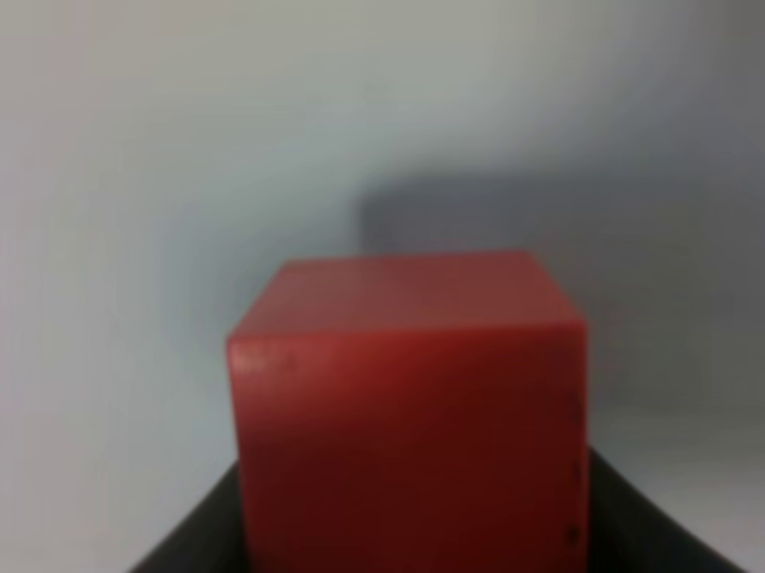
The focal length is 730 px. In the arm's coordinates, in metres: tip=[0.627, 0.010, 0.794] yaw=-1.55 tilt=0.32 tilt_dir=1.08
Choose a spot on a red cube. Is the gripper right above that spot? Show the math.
Red cube: at (410, 388)
Going straight down, the gripper lands at: (400, 468)
Gap right in the image ≈ 0.005 m
Gap up in the image ≈ 0.023 m
Image right, in the arm's axes = (cos(yaw), sin(yaw)) = (cos(-1.55), sin(-1.55)) = (0.021, -1.000)
Image up, in the arm's axes = (-sin(yaw), cos(yaw)) = (1.000, 0.021)
Move = gap right × image right + gap up × image up = 0.005 × (0.021, -1.000) + 0.023 × (1.000, 0.021) = (0.023, -0.005) m
Target = tip + move = (0.627, 0.010) + (0.023, -0.005) = (0.650, 0.005) m
Distance to move = √(0.023² + (-0.005)²) = 0.024 m
Lined up (within 0.02 m)? 0.024 ≥ 0.02, so no
